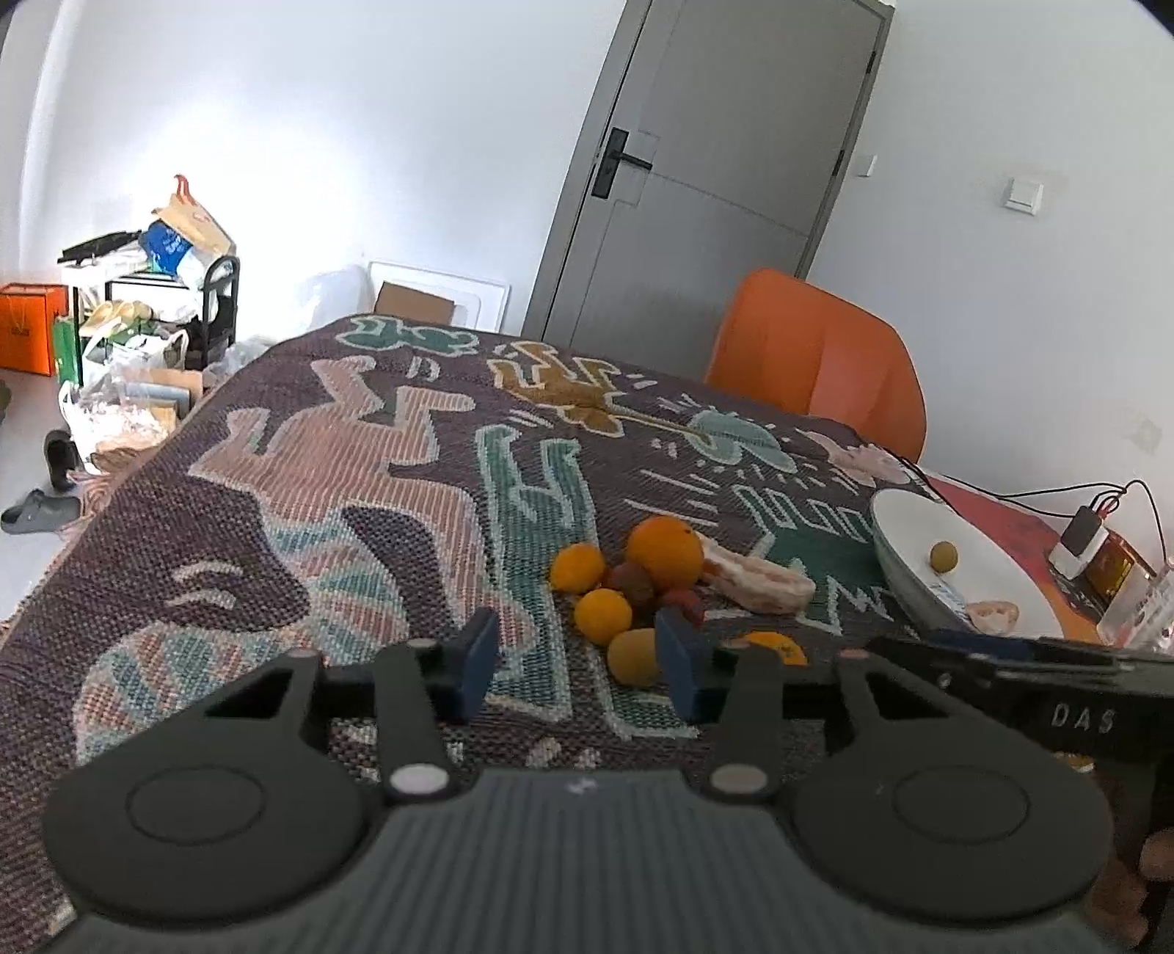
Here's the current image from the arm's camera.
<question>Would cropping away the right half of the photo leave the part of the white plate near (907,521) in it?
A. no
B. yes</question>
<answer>A</answer>
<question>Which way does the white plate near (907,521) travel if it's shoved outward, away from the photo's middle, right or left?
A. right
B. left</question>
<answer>A</answer>
